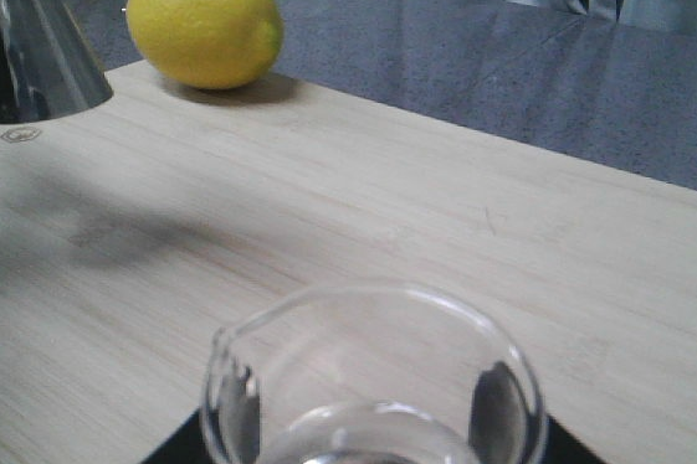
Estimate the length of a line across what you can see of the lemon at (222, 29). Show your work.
True span ≈ 7.7 cm
Edges: (129, 29), (282, 29)
Apparent span = 282 - 129 = 153 px
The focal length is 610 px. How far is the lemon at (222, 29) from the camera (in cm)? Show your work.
Distance from the camera = focal length * true span / apparent span = 610 * 7.7 / 153 = 30.7 cm
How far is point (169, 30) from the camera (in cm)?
29.8
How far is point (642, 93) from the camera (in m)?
0.404
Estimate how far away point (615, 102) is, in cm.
39.0
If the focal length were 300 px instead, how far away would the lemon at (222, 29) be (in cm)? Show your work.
Distance from the camera = focal length * true span / apparent span = 300 * 7.7 / 153 = 15.1 cm
